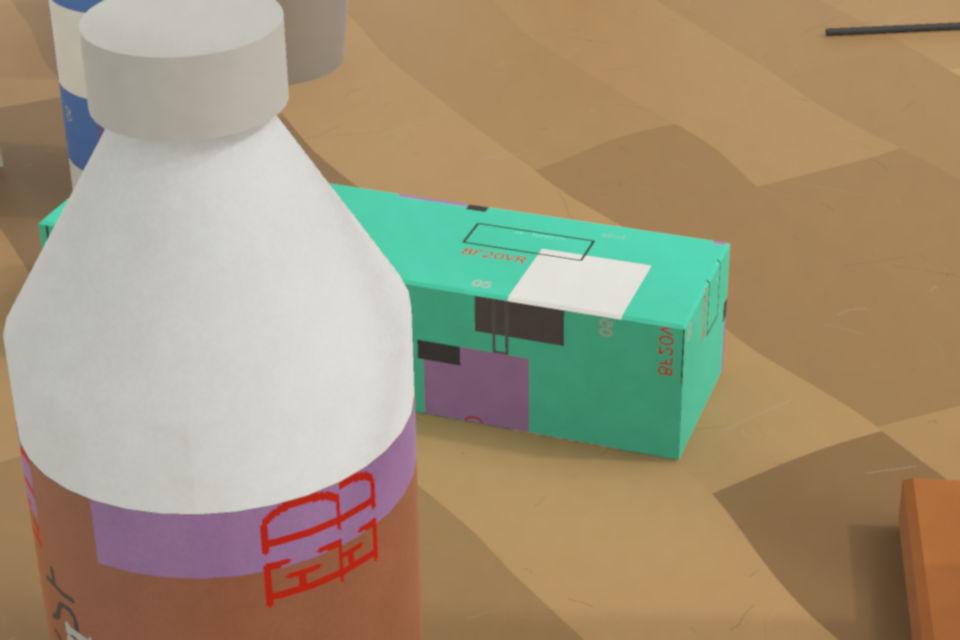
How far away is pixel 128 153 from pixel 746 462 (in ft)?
0.76

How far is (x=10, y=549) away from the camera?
1.488 ft

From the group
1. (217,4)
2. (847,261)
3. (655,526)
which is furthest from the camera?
(847,261)

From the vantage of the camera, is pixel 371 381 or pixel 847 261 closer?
pixel 371 381

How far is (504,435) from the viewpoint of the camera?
49.2 cm

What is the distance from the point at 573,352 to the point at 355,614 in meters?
0.17

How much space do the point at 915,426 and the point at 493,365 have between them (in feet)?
0.35

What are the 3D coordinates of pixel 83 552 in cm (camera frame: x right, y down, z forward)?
(-6.2, 3.6, 30.7)

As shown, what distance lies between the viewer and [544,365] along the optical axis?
0.48m

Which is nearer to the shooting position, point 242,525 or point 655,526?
point 242,525

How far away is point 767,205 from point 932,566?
0.20 meters

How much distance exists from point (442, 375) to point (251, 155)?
0.21 m

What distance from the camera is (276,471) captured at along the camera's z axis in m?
0.29

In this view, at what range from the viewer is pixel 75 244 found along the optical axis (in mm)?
296

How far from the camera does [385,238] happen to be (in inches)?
19.78

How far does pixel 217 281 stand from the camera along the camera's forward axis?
0.29 m

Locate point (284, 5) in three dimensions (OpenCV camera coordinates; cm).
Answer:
(-6.6, -10.7, 66.8)

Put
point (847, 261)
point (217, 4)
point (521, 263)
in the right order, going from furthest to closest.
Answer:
point (847, 261) > point (521, 263) > point (217, 4)

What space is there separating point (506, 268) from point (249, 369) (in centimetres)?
20.3

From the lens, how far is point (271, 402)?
0.952 ft

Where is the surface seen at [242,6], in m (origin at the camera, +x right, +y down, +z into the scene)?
(-0.036, -0.047, 0.295)

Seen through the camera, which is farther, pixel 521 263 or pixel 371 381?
pixel 521 263

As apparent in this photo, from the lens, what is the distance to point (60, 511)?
12.06 inches
